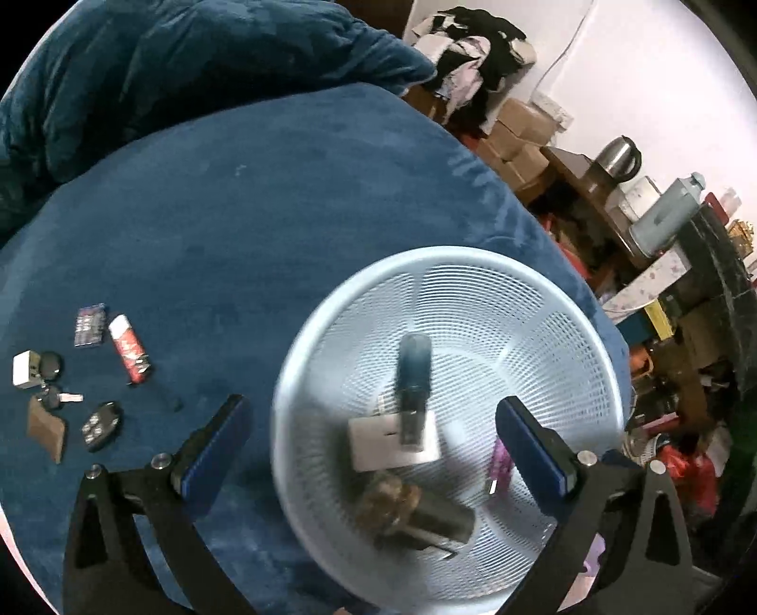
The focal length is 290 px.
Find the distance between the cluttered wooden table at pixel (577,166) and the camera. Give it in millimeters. Around 789 millimeters
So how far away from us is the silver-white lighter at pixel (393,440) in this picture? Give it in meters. Around 0.196 meters
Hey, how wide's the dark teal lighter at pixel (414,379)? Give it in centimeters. Around 2.7 centimeters
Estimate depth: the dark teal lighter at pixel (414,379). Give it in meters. Around 0.207 meters
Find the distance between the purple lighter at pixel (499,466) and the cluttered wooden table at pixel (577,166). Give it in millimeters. Around 1107 millimeters
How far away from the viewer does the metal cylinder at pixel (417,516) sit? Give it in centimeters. Around 15.1 centimeters
